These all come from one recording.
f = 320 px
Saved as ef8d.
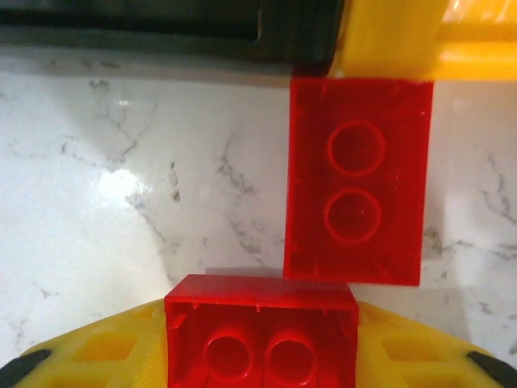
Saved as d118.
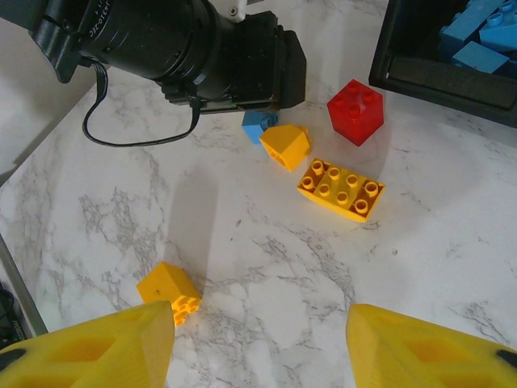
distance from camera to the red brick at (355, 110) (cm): 24.9
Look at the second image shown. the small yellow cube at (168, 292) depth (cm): 25.6
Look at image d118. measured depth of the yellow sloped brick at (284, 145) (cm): 27.2
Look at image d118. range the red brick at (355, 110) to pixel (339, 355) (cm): 18.2
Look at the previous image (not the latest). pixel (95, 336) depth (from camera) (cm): 6.9
